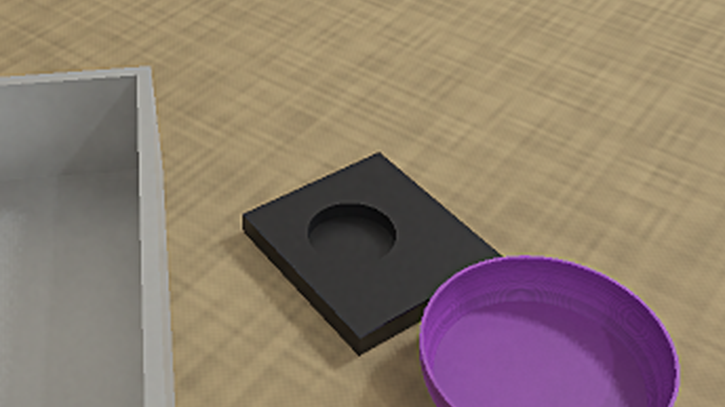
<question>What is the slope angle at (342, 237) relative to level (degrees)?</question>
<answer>0</answer>
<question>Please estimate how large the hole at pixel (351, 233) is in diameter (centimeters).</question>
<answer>3.5</answer>
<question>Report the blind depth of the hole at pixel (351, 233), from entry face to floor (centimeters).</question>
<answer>0.7</answer>
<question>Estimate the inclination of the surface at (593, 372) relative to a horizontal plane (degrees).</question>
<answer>0</answer>
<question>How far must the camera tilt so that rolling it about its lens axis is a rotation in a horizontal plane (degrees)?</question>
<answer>48</answer>
